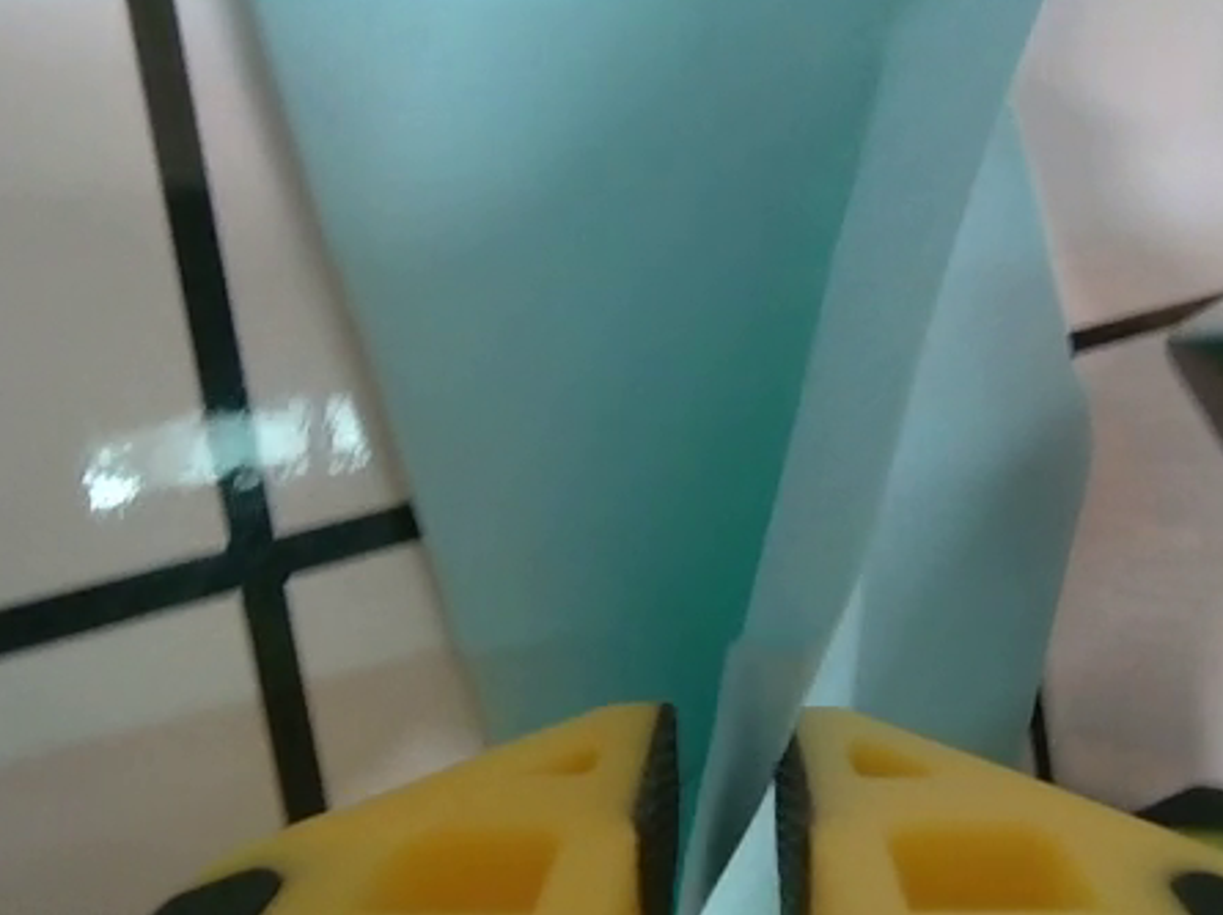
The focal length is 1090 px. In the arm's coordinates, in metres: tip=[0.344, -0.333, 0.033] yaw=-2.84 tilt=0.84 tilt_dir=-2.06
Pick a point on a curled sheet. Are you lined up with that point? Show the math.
Curled sheet: at (647, 26)
Spot straight below the gripper: (592, 710)
Gap right in the picture ≈ 0.005 m
Gap up in the picture ≈ 0.073 m
Picture right, in the arm's axes = (cos(yaw), sin(yaw)) = (cos(-2.84), sin(-2.84)) = (-0.955, -0.297)
Picture up, in the arm's axes = (-sin(yaw), cos(yaw)) = (0.297, -0.955)
Move = gap right × picture right + gap up × picture up = 0.005 × (-0.955, -0.297) + 0.073 × (0.297, -0.955) = (0.017, -0.071) m
Target = tip + move = (0.344, -0.333) + (0.017, -0.071) = (0.361, -0.404) m
Length of the move = √(0.017² + (-0.071)²) = 0.073 m
Lined up (within 0.02 m)? 0.073 ≥ 0.02, so no
